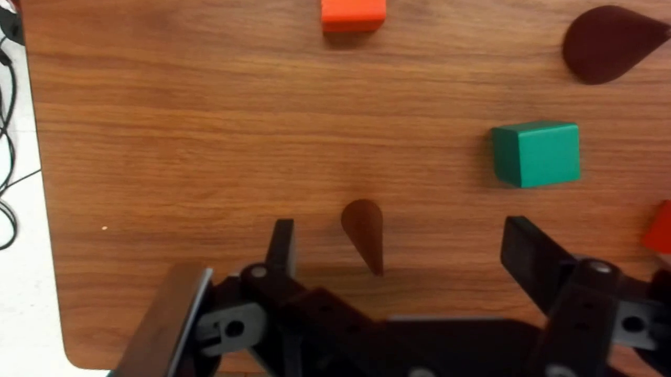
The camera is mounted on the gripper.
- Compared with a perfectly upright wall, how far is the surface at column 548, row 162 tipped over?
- 89°.
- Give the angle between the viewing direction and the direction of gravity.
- 12°.
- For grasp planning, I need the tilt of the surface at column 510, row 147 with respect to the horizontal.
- 88°.
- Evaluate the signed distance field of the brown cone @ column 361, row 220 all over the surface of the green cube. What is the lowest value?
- 3 inches.
